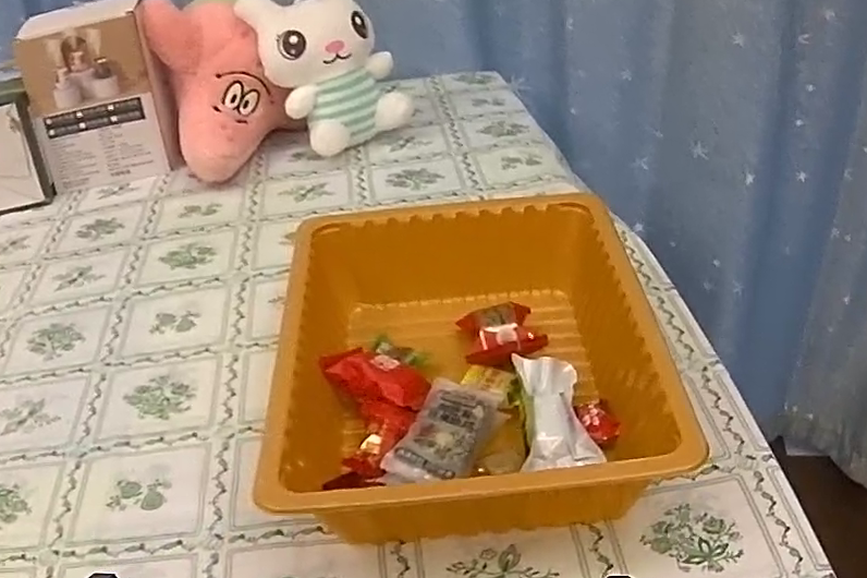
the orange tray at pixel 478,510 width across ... 21.1 cm.
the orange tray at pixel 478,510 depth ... 39.1 cm.
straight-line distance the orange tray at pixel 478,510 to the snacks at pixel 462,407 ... 8.1 cm.
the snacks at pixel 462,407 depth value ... 45.5 cm.
